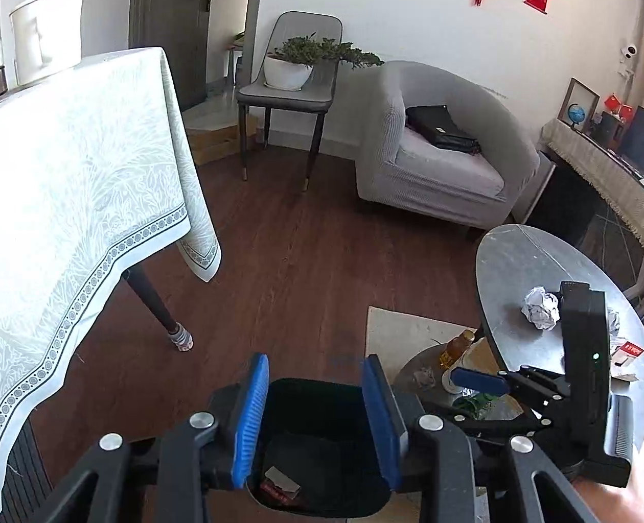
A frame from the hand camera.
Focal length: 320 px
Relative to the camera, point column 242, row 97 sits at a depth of 1.172 metres.
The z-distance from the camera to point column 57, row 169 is 0.217 metres.
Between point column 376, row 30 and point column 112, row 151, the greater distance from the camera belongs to point column 376, row 30.
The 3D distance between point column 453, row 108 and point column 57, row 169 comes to 1.609 metres.
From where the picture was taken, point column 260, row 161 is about 1.613 metres away.
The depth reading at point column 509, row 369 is 0.272 metres.
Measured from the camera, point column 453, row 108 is 1.349 metres away.
